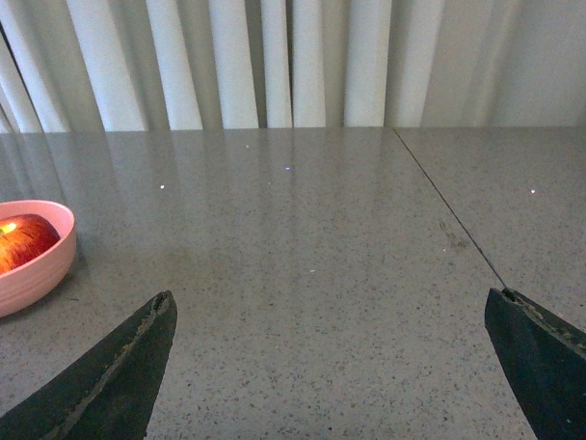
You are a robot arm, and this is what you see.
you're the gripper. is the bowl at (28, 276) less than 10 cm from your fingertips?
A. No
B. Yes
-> A
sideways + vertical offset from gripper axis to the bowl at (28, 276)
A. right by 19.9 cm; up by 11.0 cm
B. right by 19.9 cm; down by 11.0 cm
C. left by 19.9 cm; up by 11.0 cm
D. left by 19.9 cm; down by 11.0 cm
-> D
